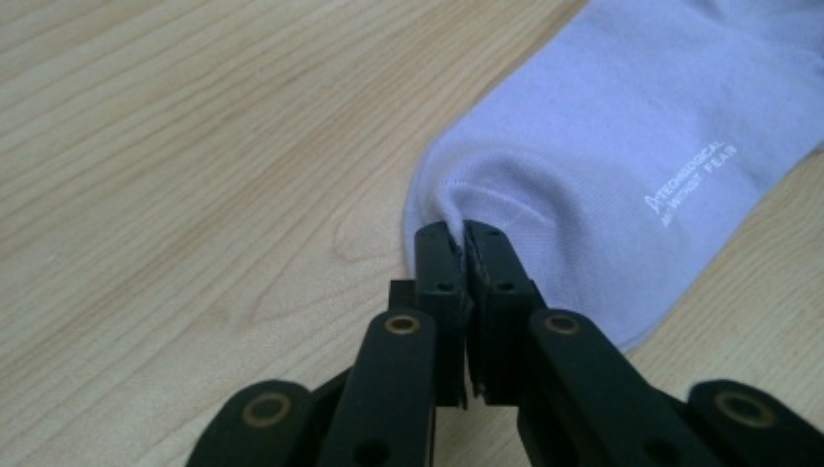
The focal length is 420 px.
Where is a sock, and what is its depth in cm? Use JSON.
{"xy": [617, 156], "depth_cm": 12.1}
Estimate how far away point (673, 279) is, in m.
0.107
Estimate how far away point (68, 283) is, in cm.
11.4
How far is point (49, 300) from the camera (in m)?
0.113
